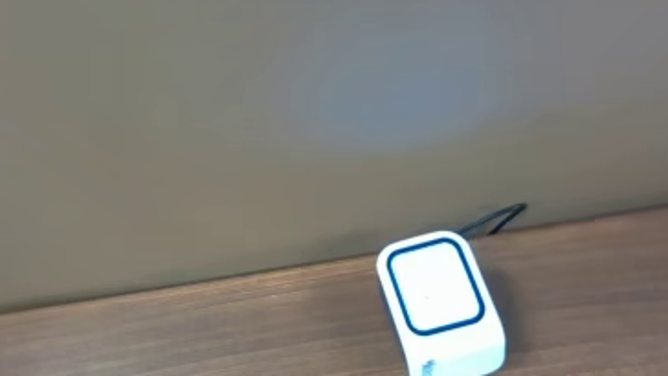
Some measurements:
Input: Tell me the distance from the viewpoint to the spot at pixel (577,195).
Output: Approximately 69.0cm.
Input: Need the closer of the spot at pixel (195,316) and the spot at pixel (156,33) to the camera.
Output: The spot at pixel (156,33).
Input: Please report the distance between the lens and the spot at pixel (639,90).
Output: Approximately 59.2cm.
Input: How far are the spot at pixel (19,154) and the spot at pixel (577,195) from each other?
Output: Approximately 58.3cm.
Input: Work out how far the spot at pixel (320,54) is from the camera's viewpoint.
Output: Approximately 51.0cm.
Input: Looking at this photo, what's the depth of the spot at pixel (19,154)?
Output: Approximately 53.3cm.
